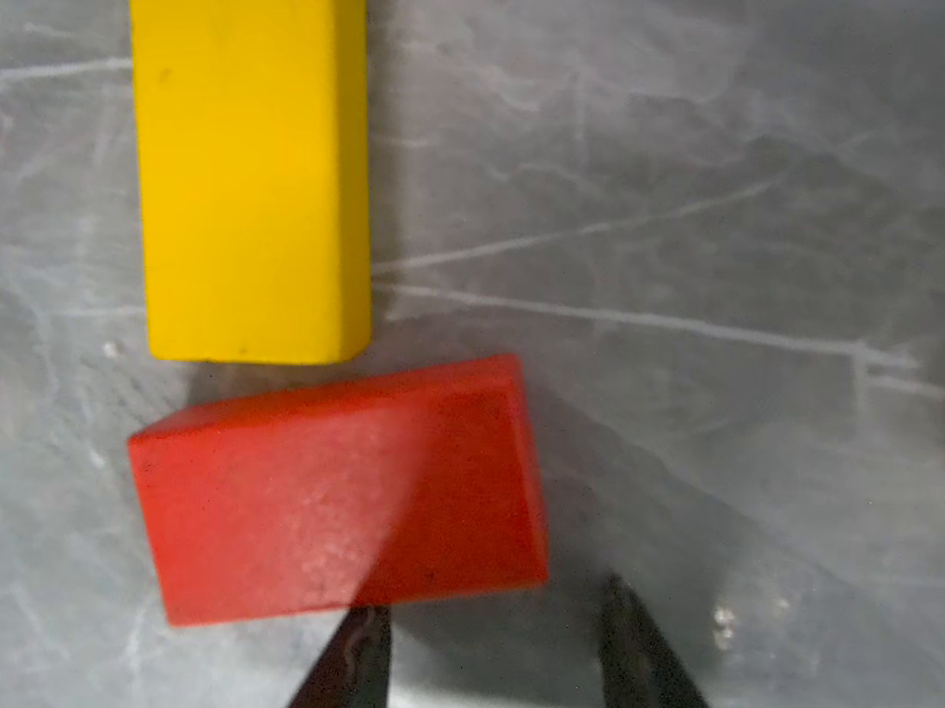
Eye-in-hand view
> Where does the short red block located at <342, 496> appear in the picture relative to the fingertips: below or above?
above
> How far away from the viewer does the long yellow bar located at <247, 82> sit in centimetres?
8 cm
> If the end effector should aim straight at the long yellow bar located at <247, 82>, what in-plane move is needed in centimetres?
left by 3 cm / up by 8 cm
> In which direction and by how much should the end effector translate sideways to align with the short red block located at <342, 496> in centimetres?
left by 2 cm
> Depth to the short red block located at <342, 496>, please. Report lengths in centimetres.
8 cm
